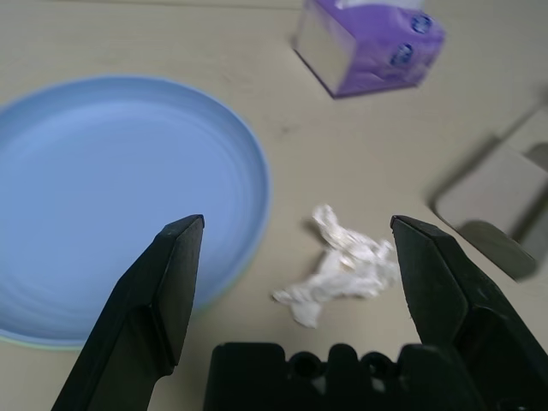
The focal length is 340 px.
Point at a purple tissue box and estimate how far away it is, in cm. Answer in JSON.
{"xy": [372, 47], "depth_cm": 30.0}
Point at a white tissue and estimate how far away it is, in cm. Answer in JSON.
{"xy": [356, 269], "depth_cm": 22.7}
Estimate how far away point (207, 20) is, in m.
0.381
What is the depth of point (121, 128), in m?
0.246
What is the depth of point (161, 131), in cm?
24.8
